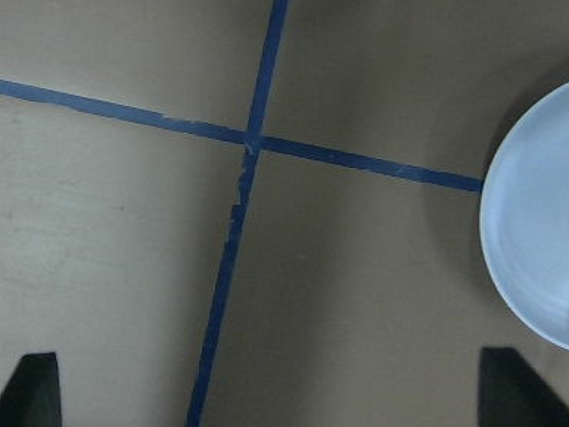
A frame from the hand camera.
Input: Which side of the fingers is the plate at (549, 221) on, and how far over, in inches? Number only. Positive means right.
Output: 8.7
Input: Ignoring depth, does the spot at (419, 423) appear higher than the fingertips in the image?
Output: no
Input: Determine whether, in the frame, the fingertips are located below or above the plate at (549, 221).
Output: below
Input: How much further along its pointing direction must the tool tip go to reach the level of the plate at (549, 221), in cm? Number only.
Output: 31.8
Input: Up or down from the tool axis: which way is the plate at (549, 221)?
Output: down
